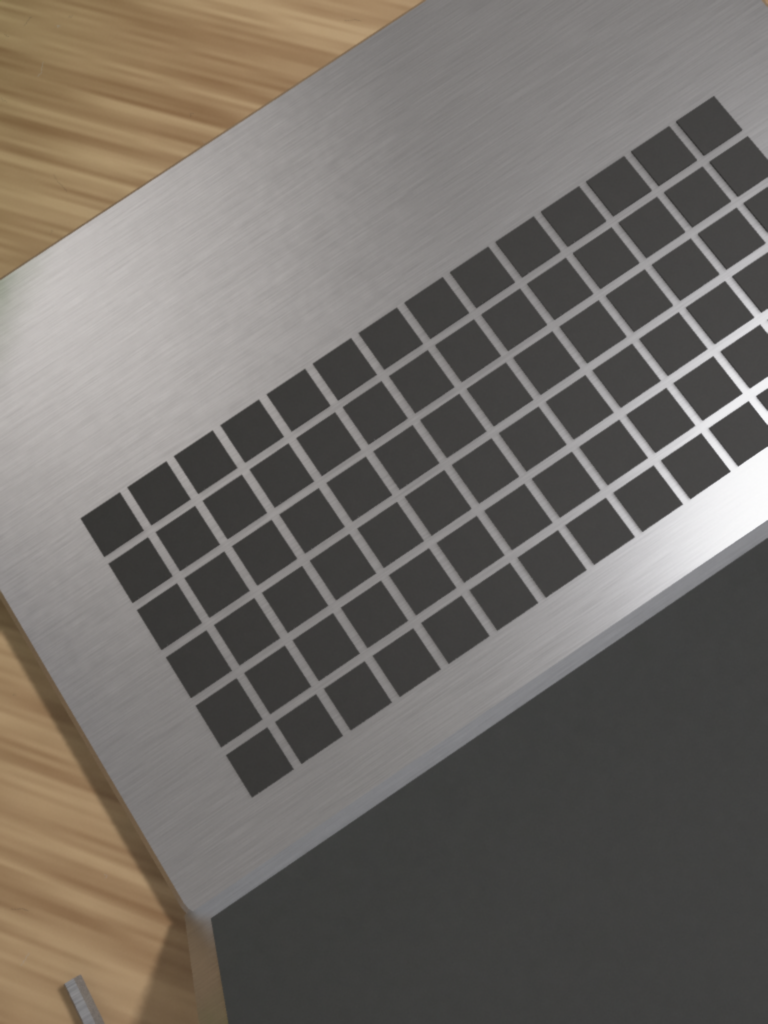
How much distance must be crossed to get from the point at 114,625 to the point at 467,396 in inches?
5.55

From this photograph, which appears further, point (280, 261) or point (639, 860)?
point (280, 261)

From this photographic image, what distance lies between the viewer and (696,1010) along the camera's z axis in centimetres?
25.9

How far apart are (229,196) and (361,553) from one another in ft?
0.456

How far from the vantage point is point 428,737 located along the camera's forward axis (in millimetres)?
394

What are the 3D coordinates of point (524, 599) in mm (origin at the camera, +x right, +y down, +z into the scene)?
(45, 28, 400)

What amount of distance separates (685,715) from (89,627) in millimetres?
196

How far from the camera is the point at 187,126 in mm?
462

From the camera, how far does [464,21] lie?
0.447 metres

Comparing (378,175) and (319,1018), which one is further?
(378,175)

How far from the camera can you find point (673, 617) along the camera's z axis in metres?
0.380

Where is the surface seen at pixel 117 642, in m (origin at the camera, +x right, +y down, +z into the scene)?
(-0.089, 0.043, 0.411)

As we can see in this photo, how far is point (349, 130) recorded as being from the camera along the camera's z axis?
1.450 feet

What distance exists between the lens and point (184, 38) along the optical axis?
0.470 metres

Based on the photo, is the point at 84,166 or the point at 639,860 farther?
the point at 84,166

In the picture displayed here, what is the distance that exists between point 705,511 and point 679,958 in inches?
6.56

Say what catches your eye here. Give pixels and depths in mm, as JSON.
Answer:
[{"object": "laptop", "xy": [428, 521], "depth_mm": 408}]

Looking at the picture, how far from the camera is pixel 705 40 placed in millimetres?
436
